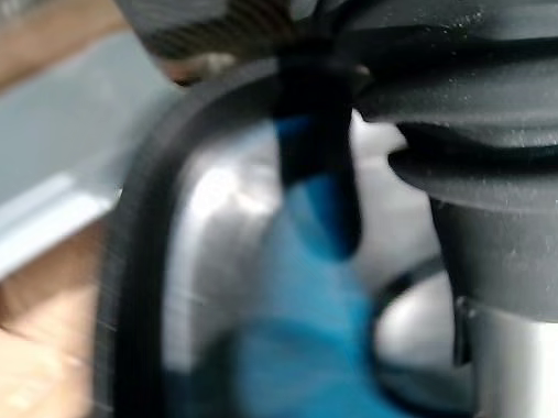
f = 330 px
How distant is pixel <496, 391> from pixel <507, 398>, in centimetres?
approx. 0.4 centimetres
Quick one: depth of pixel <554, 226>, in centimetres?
approx. 6.6 centimetres
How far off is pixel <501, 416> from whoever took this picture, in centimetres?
approx. 11.7 centimetres
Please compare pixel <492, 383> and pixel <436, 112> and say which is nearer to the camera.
pixel <436, 112>
